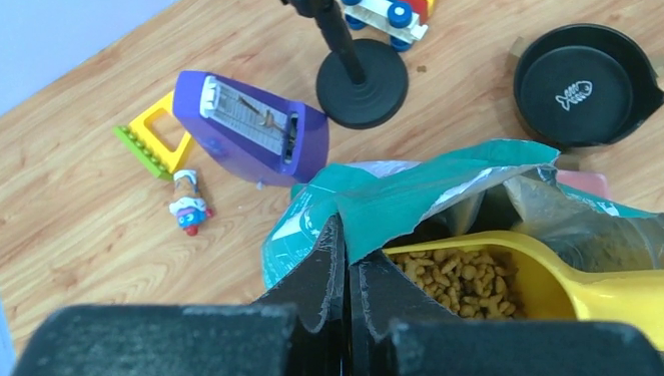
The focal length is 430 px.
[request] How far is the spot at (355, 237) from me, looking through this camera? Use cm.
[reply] 11.6 cm
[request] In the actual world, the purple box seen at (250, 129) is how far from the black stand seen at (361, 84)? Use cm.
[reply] 15.9 cm
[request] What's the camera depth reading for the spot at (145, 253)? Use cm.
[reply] 55.8 cm
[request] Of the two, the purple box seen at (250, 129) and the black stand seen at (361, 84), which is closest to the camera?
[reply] the purple box
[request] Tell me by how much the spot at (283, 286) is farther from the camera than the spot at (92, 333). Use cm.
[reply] 5.4 cm
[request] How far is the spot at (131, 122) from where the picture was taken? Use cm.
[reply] 57.2 cm
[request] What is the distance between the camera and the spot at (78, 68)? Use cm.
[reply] 62.8 cm
